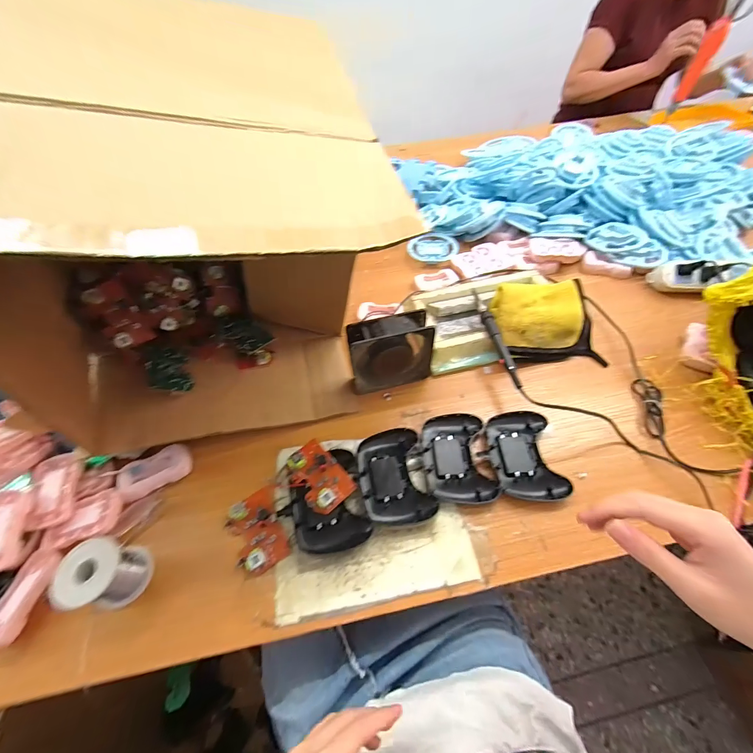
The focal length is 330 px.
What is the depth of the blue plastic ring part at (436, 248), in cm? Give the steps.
Opposite edges: (406, 248), (459, 248)
Actual size parallel to the image plane ≈ 11.6 cm
Size in pixels = 459 - 406 = 53 px
Distance from the camera = focal length · actual size / size in pixels = 330 · 11.6 / 53 = 72.2 cm
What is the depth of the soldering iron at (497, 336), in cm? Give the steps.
Opposite edges: (474, 292), (521, 391)
Actual size parallel to the image plane ≈ 17.5 cm
Size in pixels = √((521 - 474)² + (391 - 292)²) = 110 px
Distance from the camera = focal length · actual size / size in pixels = 330 · 17.5 / 110 = 52.5 cm
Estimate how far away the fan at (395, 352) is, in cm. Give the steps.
Opposite edges: (349, 358), (434, 340)
Actual size parallel to the image plane ≈ 12.9 cm
Size in pixels = √((434 - 349)² + (358 - 340)²) = 87 px
Distance from the camera = focal length · actual size / size in pixels = 330 · 12.9 / 87 = 48.9 cm
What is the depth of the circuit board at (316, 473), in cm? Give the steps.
Opposite edges: (293, 453), (342, 503)
Actual size parallel to the image plane ≈ 9.0 cm
Size in pixels = √((342 - 293)² + (503 - 453)²) = 70 px
Distance from the camera = focal length · actual size / size in pixels = 330 · 9.0 / 70 = 42.4 cm
